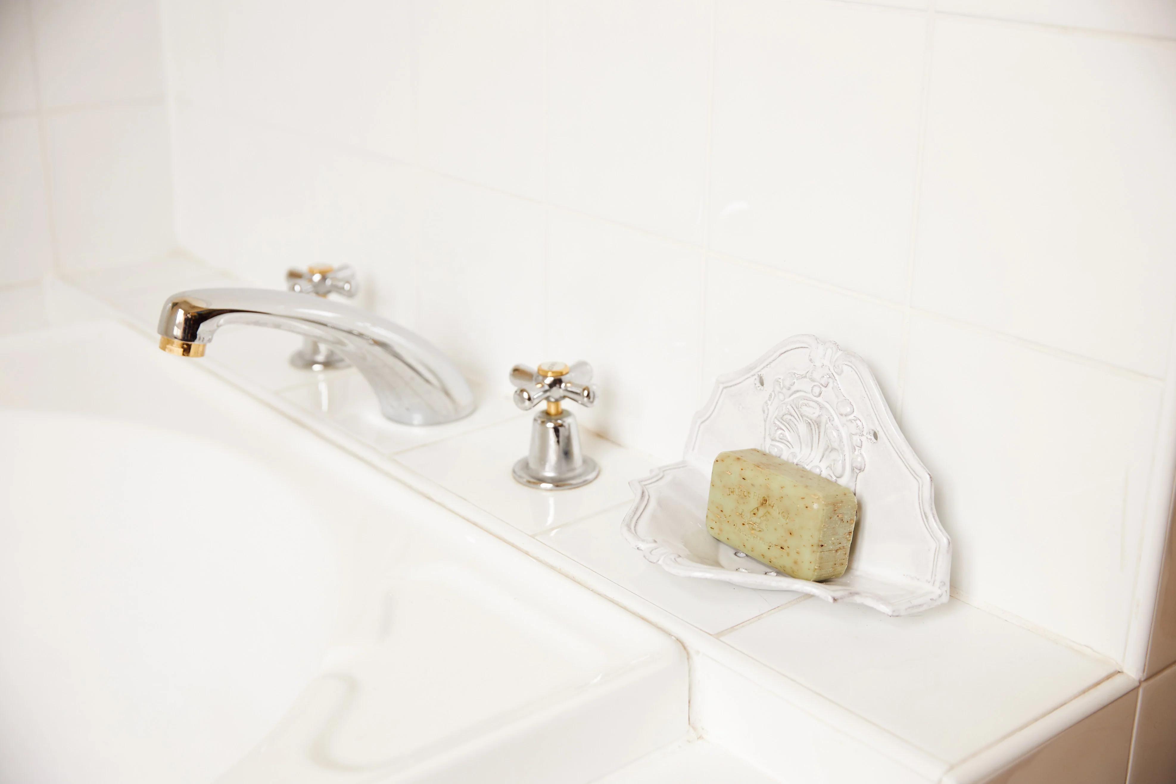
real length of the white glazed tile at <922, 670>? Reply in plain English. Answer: The real-world length of the white glazed tile at <922, 670> comes to approximately 186 millimetres.
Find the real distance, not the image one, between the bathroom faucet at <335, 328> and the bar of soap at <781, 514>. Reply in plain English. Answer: The 3D distance between the bathroom faucet at <335, 328> and the bar of soap at <781, 514> comes to 320 millimetres.
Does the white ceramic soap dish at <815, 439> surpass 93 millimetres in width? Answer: yes
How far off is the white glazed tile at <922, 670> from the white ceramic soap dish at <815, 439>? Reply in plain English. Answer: As the crow flies, the white ceramic soap dish at <815, 439> to the white glazed tile at <922, 670> is 141 millimetres.
